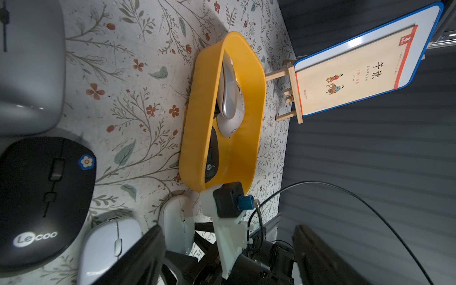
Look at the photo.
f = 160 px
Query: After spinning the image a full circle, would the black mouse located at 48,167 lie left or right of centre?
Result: left
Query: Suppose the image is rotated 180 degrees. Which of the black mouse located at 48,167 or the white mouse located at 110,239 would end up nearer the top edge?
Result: the white mouse
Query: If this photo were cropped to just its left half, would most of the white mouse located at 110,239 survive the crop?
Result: yes
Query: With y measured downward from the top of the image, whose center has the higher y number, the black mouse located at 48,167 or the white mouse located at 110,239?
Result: the white mouse
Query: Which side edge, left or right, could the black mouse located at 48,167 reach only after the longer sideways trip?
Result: right
